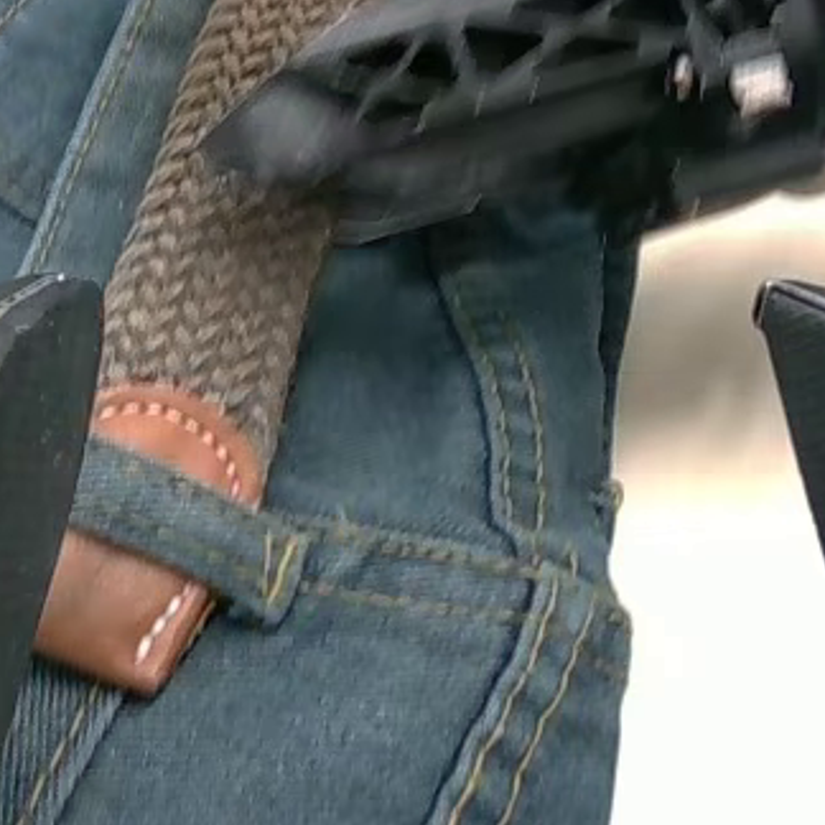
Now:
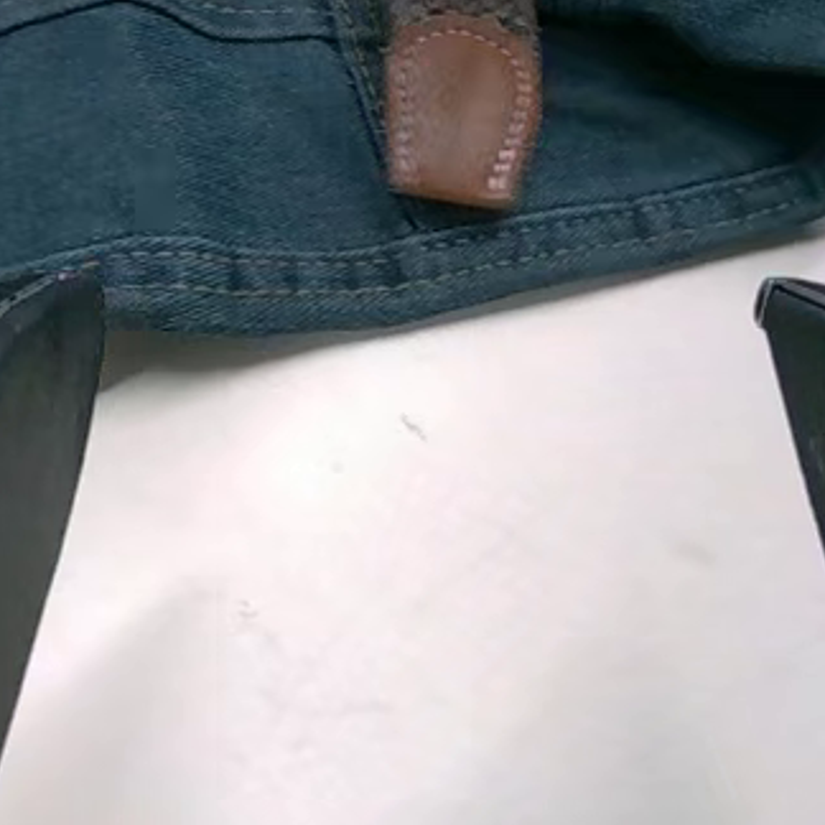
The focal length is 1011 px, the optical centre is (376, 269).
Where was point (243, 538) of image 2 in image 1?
out of view
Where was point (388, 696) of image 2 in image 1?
out of view
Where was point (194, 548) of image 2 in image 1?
out of view
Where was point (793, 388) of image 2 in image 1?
on the gripper
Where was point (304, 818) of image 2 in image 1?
out of view
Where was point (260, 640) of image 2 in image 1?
out of view
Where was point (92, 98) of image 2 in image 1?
out of view
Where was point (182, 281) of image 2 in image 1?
out of view
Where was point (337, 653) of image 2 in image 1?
out of view
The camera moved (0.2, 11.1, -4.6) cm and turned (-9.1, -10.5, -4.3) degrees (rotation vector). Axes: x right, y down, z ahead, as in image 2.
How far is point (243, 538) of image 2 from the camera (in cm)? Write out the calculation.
Same point in image 1: out of view, so can't triangulate
Depth by eye: about 16.9 cm
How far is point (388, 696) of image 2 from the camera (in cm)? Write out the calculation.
Same point in image 1: out of view, so can't triangulate
Depth by eye: about 15.9 cm
